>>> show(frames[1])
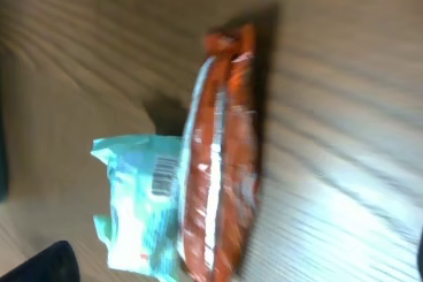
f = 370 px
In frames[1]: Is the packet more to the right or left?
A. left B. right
A.
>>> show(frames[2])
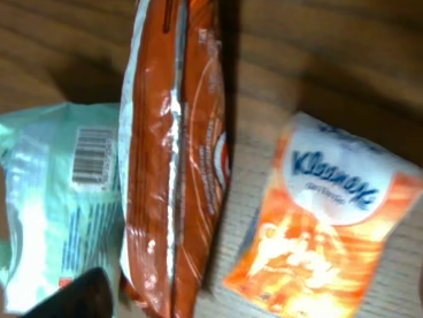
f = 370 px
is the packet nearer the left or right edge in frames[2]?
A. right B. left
A.
